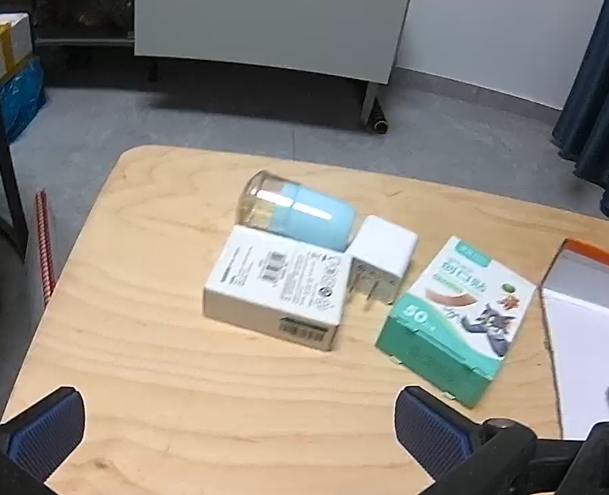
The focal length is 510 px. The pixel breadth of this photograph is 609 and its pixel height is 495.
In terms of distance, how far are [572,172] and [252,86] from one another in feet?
3.448

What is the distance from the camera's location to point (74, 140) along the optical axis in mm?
1093

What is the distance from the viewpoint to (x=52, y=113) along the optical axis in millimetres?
1178

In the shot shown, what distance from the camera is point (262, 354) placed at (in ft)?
0.891

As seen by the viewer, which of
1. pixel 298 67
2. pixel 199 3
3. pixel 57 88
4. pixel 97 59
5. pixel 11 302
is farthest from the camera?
pixel 97 59

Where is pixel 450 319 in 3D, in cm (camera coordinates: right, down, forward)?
(8.3, 3.9, 27.5)

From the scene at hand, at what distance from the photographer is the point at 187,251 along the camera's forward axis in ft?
1.060

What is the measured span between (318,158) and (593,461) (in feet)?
3.740

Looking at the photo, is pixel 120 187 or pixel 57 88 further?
pixel 57 88

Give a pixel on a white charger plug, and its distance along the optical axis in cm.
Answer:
(383, 259), 31.2 cm

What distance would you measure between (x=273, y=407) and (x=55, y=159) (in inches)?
38.89

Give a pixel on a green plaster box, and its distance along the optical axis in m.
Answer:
[457,320], 0.275 m

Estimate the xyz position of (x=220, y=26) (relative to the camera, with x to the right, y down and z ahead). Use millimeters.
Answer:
(-173, -494, 1042)

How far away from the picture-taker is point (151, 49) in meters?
1.064

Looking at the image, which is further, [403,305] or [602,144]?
[602,144]

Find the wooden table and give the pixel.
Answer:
[176, 397]

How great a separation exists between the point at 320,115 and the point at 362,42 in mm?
319

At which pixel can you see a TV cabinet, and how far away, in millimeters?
(264, 12), 1025 millimeters

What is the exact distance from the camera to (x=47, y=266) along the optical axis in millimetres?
556

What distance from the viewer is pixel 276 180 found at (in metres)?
0.321

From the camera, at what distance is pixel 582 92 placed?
1.415 m
